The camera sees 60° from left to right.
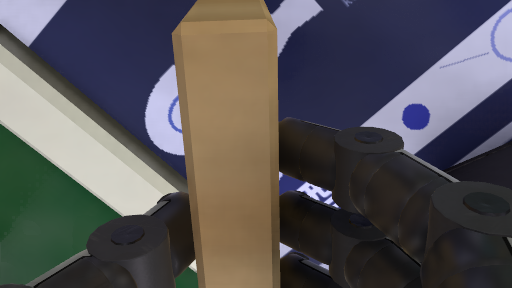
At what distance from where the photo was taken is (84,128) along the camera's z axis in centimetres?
22.7

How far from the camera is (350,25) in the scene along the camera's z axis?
0.727 ft

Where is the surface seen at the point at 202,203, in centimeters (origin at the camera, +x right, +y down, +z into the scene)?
(-1.2, 1.3, 9.8)

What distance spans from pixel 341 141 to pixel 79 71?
0.562ft

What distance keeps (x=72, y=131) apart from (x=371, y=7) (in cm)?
16.1

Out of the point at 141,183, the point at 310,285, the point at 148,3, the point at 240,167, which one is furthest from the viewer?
the point at 141,183

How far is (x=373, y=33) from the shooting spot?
22.3 cm

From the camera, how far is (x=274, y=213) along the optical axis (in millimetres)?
100

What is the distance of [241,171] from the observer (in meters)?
0.095

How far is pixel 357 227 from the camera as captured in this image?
0.367 ft

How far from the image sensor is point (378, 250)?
10.4 centimetres

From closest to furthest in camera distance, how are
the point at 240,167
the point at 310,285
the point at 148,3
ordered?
the point at 240,167 → the point at 310,285 → the point at 148,3

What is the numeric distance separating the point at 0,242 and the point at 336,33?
233 mm

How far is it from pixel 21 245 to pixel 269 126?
24.4 cm

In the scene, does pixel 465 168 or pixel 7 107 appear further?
pixel 465 168

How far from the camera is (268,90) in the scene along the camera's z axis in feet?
0.288

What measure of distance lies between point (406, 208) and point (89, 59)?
19.0 centimetres

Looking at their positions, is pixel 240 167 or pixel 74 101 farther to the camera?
pixel 74 101

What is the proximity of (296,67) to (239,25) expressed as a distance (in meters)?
0.149

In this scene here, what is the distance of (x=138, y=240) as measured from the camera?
10.7 cm

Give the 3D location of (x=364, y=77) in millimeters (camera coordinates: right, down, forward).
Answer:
(56, -35, 233)

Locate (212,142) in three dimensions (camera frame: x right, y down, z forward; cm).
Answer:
(-0.9, 0.0, 9.2)

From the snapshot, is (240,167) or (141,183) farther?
(141,183)
